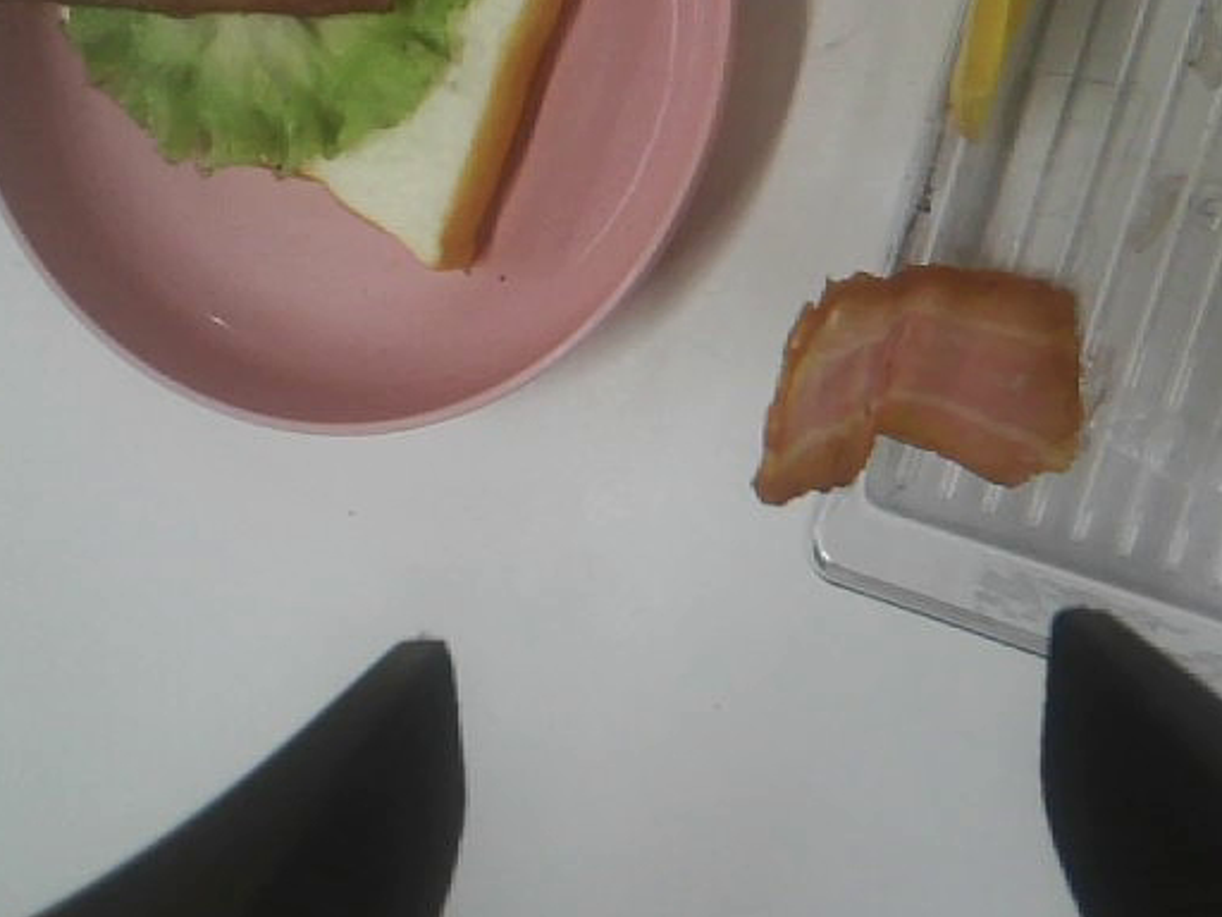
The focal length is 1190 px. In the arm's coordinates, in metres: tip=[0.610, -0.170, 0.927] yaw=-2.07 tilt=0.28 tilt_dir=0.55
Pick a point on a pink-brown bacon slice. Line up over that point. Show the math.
Pink-brown bacon slice: pixel (955, 361)
Spot straight below the gripper: (866, 422)
Gap right in the image ≈ 0.015 m
Gap up in the image ≈ 0.004 m
Image right, in the arm's axes = (cos(yaw), sin(yaw)) = (cos(-2.07), sin(-2.07)) = (-0.479, -0.878)
Image up, in the arm's axes = (-sin(yaw), cos(yaw)) = (0.878, -0.479)
Move = gap right × image right + gap up × image up = 0.015 × (-0.479, -0.878) + 0.004 × (0.878, -0.479) = (-0.004, -0.015) m
New position = tip + move = (0.610, -0.170) + (-0.004, -0.015) = (0.606, -0.185) m
Length of the move = √((-0.004)² + (-0.015)²) = 0.016 m
Already lined up (within 0.02 m)? 0.016 < 0.02, so yes
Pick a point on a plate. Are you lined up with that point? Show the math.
Plate: pixel (235, 282)
Spot straight below the gripper: (866, 422)
Gap right in the image ≈ -0.179 m
Gap up in the image ≈ 0.014 m
Image right, in the arm's axes = (cos(yaw), sin(yaw)) = (cos(-2.07), sin(-2.07)) = (-0.479, -0.878)
Image up, in the arm's axes = (-sin(yaw), cos(yaw)) = (0.878, -0.479)
Move = gap right × image right + gap up × image up = -0.179 × (-0.479, -0.878) + 0.014 × (0.878, -0.479) = (0.098, 0.150) m
New position = tip + move = (0.610, -0.170) + (0.098, 0.150) = (0.708, -0.020) m
Length of the move = √(0.098² + 0.150²) = 0.179 m
Lined up (within 0.02 m)? 0.179 ≥ 0.02, so no
